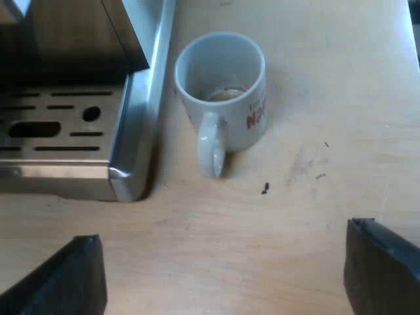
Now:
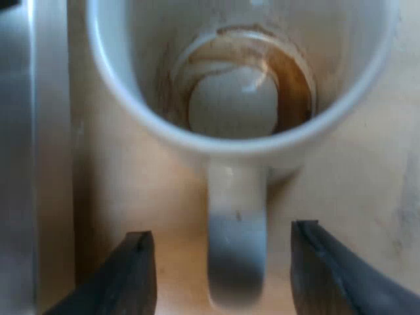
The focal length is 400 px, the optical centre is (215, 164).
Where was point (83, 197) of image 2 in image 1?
[153, 149]
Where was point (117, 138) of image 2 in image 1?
[172, 127]
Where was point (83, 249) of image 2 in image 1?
[150, 169]
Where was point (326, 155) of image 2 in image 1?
[263, 143]
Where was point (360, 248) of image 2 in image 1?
[271, 181]
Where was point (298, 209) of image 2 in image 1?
[246, 163]
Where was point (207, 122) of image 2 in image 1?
hidden
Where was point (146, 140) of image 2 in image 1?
[185, 129]
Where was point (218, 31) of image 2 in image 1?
[224, 89]
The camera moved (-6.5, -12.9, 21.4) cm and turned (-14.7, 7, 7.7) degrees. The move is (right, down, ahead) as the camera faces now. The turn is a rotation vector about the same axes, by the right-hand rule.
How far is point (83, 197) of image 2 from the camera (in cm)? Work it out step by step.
Match in image 1: (153, 149)
Lens distortion: small
Corrected for the turn = (153, 149) rotated by (14.7, -7, -7.7) degrees = (89, 54)
Shift in y = 54 - 197 = -143 px
Pixels from centre = 54 - 164 = -110 px
Depth = (focal length · move down - pixels from centre · move ahead) / shift = (400 · (-12.9) - (-110) · 21.4) / (-143) = (-5160 - (-2354)) / (-143) = -2806 / (-143) = 19.6 cm
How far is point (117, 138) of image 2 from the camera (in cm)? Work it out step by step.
Match in image 1: (172, 127)
Lens distortion: small
Corrected for the turn = (172, 127) rotated by (14.7, -7, -7.7) degrees = (105, 27)
Shift in y = 27 - 138 = -111 px
Pixels from centre = 27 - 164 = -137 px
Depth = (focal length · move down - pixels from centre · move ahead) / shift = (400 · (-12.9) - (-137) · 21.4) / (-111) = (-5160 - (-2931.8)) / (-111) = -2228.2 / (-111) = 20.1 cm
